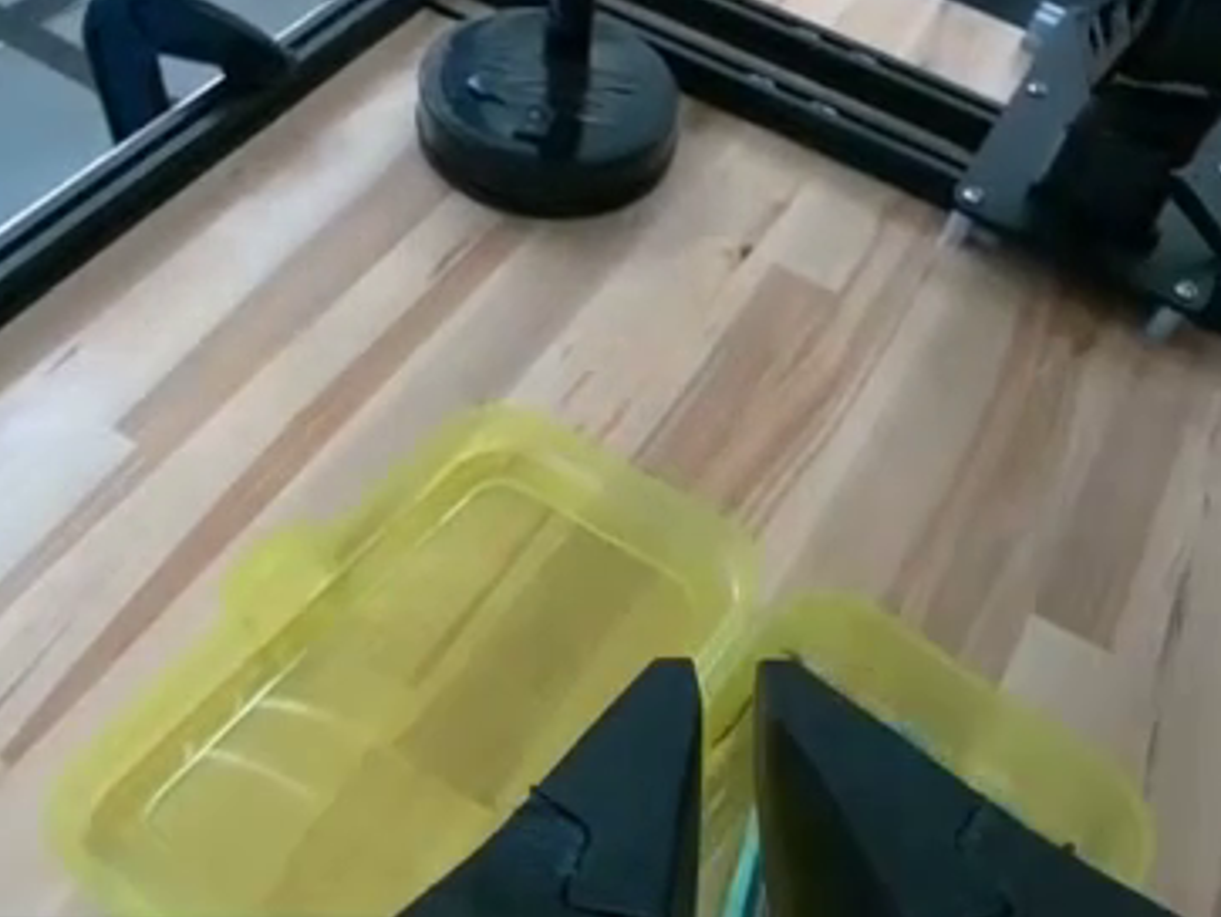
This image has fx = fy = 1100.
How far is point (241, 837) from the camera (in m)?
0.339
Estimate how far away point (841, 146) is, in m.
0.552
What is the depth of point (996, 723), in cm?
39.2
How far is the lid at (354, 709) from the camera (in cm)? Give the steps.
Physical size ≈ 23.6 cm
Edges: (97, 897), (658, 487)
Size in the image = √((658 - 97)² + (897 - 487)²) = 695 px
Distance from the camera = focal length · physical size / size in the image = 1100 · 23.6 / 695 = 37.4 cm
